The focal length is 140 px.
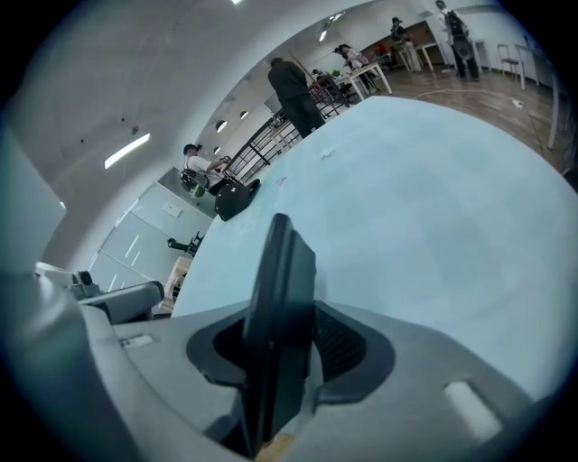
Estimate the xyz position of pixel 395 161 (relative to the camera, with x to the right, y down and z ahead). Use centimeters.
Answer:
(14.8, -10.1, 15.5)

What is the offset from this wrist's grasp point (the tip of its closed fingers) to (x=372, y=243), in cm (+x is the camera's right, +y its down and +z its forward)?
(8.9, -4.1, 2.0)

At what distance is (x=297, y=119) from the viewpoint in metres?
1.671

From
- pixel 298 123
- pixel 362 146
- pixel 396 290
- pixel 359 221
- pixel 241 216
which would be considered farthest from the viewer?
pixel 298 123

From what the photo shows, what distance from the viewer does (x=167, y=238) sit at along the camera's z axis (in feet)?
7.920

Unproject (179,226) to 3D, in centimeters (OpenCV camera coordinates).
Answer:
(-270.6, -10.1, 272.8)

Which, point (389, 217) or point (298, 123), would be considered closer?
point (389, 217)

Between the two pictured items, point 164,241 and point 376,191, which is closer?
point 376,191

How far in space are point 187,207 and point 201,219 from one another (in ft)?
1.661

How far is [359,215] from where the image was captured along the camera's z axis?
0.155 m

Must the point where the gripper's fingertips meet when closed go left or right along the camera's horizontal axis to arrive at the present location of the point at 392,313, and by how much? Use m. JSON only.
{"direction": "right", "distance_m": 0.086}

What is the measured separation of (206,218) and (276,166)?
3.770 meters

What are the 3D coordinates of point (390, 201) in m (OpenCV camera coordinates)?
(0.113, -0.034, 0.134)

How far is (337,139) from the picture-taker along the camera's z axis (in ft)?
1.024

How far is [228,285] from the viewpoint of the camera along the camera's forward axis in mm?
278

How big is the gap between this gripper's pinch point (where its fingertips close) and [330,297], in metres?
0.052

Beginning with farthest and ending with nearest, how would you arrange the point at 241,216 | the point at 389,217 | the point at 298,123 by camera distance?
the point at 298,123
the point at 241,216
the point at 389,217

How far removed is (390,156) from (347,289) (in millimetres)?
200

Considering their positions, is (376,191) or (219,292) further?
(219,292)

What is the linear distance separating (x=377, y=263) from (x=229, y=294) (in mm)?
270

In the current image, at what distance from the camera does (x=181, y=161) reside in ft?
10.452

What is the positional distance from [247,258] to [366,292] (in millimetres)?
236

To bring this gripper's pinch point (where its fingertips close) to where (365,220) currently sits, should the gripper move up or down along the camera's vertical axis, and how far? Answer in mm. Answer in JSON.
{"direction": "up", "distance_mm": 65}

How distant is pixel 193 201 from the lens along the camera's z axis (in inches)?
131.14

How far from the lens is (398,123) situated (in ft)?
0.607

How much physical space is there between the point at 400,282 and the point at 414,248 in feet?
0.109

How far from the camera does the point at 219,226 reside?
0.662 metres
